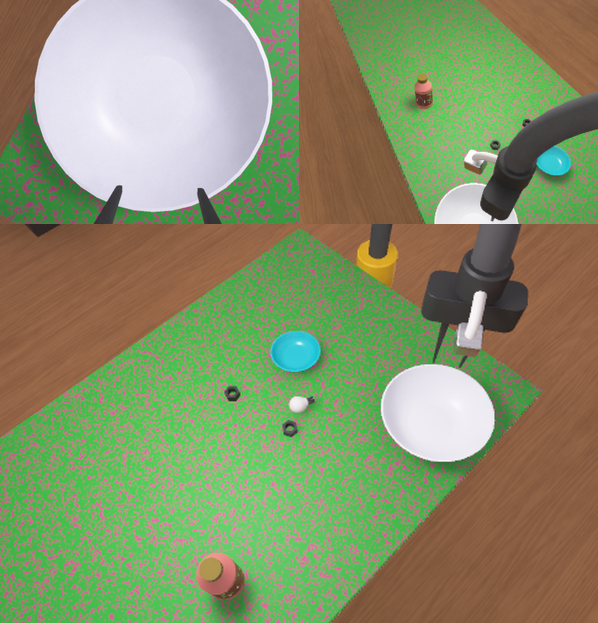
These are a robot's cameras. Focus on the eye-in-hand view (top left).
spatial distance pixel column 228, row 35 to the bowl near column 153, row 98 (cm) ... 9.2
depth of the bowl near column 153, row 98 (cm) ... 25.9
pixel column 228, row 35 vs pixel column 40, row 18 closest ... pixel column 228, row 35
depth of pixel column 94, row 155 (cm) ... 24.4
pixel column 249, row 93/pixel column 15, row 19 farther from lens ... pixel column 15, row 19
